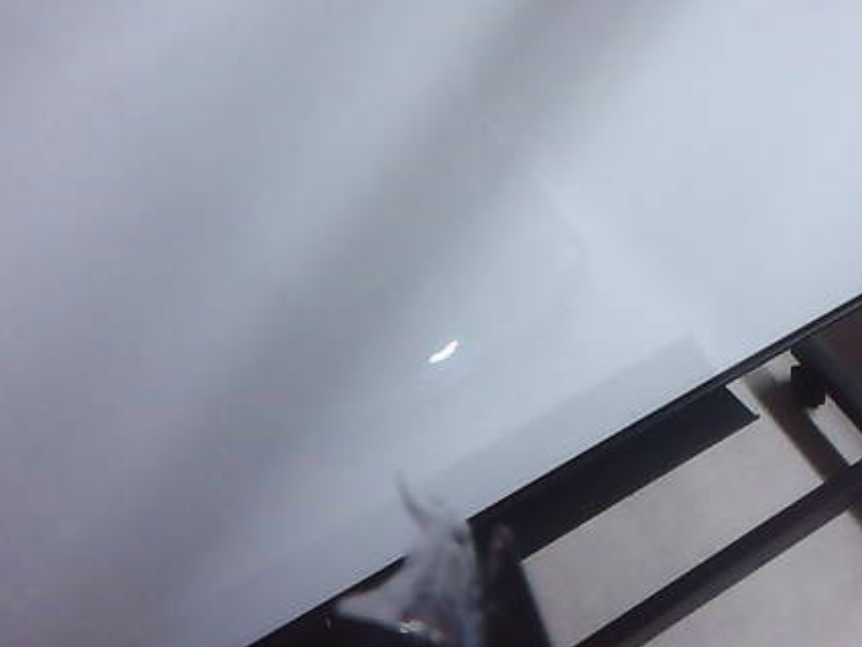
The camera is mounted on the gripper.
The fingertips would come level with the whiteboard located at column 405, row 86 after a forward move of 23.8 cm.
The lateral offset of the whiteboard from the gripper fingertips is 4.9 cm to the left.
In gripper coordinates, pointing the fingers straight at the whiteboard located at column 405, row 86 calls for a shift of 4.9 cm to the left and 4.5 cm down.
